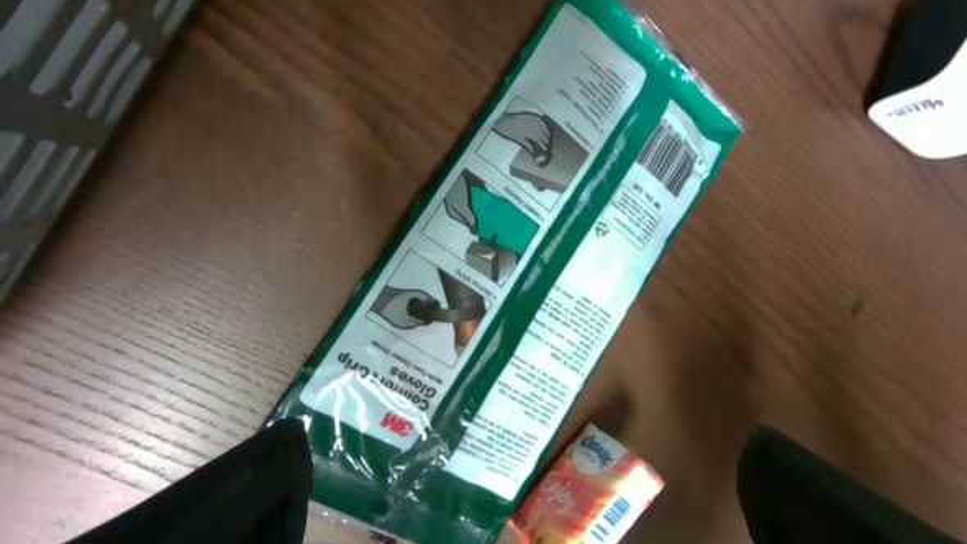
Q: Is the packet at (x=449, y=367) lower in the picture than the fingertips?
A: no
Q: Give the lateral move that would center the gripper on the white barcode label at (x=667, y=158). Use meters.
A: 0.080 right
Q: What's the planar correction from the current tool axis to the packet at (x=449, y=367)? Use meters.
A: 0.039 left, 0.092 down
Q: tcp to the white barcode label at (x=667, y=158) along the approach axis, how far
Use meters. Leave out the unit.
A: 0.232
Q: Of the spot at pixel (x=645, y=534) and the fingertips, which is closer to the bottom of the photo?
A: the spot at pixel (x=645, y=534)
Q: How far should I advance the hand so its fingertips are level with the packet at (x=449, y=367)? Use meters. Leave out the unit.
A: 0.147
